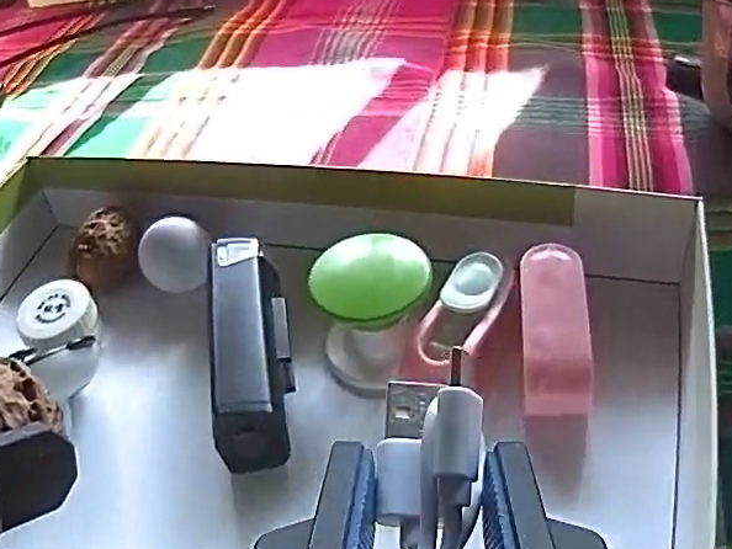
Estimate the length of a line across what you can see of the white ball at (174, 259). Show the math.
Physical size ≈ 2.5 cm
Endpoints: (174, 216), (174, 292)
Size in the image = 292 - 216 = 76 px
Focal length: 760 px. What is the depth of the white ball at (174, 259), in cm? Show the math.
Depth = focal length · physical size / size in the image = 760 · 2.5 / 76 = 25.0 cm
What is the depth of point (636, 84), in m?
0.32
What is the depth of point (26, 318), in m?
0.22
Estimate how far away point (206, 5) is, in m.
0.44
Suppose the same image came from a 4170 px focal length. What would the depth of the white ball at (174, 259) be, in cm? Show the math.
Depth = focal length · physical size / size in the image = 4170 · 2.5 / 76 = 137.2 cm
